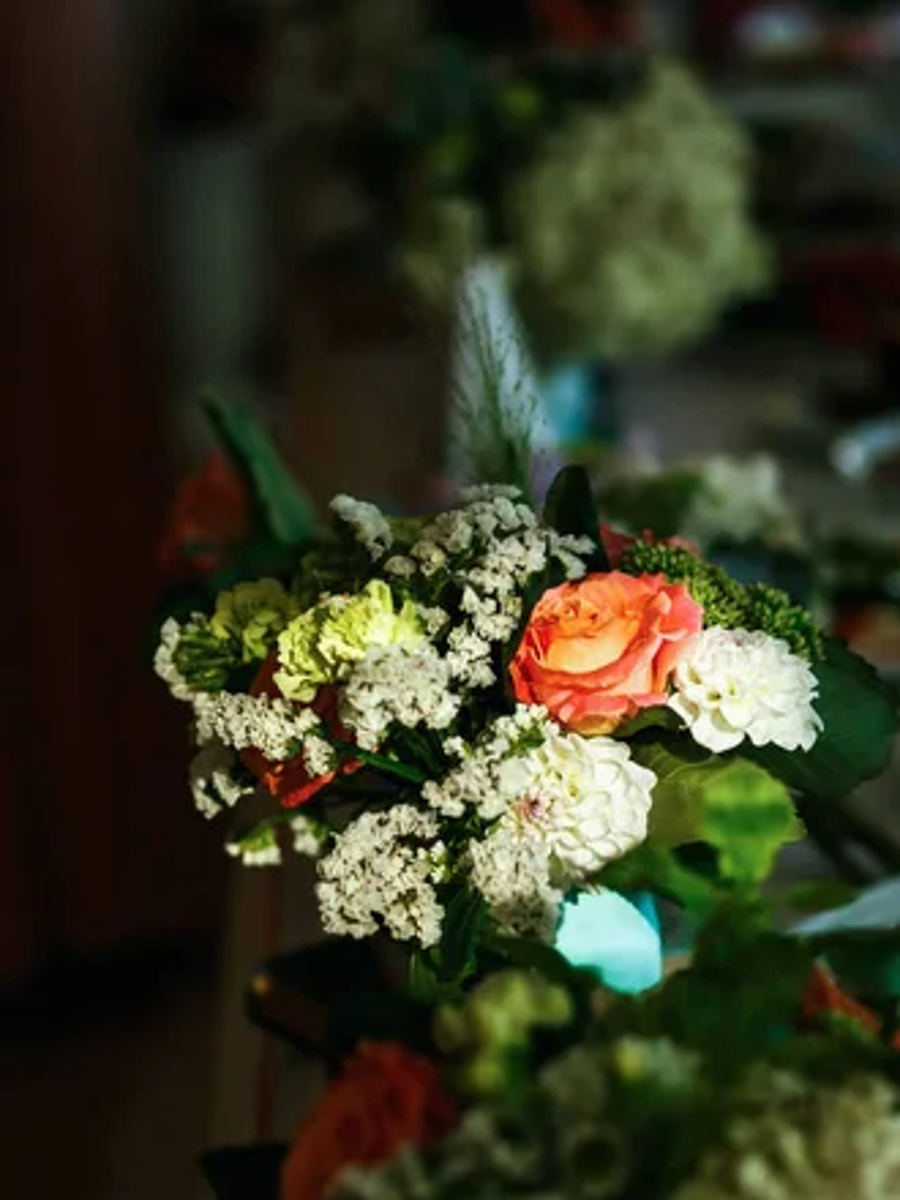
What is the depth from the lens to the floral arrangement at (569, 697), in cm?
117.5
